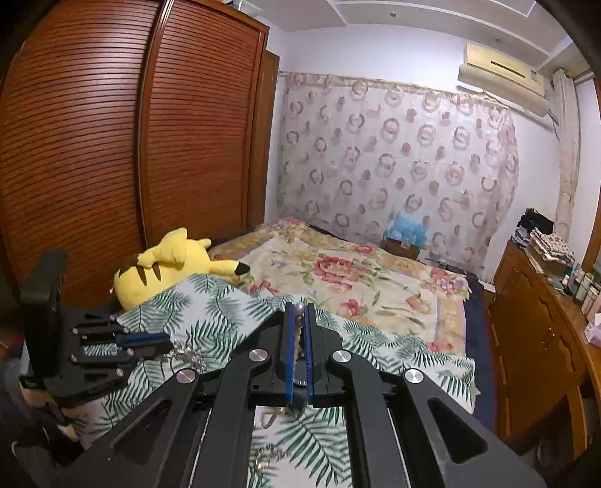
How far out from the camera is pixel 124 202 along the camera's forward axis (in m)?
0.764

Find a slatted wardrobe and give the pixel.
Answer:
(94, 149)

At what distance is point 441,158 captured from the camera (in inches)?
61.23

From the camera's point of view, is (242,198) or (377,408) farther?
(242,198)

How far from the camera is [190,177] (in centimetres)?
101.5

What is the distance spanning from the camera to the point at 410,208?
6.087ft

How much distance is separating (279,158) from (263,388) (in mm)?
2457

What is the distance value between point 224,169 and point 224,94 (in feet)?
1.432

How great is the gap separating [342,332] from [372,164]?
160.3 centimetres

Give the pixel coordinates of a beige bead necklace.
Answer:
(299,311)

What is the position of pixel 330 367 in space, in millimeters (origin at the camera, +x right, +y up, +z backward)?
(11, -40, -74)

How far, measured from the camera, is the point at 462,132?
1.366 m

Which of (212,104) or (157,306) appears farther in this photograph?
(212,104)

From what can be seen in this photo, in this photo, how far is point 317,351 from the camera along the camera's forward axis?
83 millimetres

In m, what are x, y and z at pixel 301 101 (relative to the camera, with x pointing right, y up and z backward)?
(0.026, 1.491, -1.930)

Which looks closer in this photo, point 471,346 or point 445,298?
point 471,346

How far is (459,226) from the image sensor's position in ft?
5.394

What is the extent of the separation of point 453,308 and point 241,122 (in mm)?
1543

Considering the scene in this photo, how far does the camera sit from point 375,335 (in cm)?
76.2
